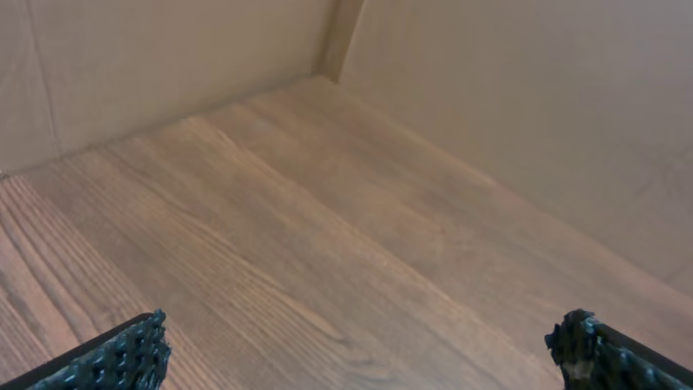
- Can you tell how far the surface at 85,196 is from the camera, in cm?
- 50.2 cm.
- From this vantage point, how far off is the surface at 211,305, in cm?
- 43.9 cm.
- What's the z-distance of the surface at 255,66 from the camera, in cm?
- 77.5 cm.
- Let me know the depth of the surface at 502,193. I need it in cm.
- 78.8 cm.
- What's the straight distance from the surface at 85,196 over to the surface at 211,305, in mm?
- 235 mm.
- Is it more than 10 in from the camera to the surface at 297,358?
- Yes.
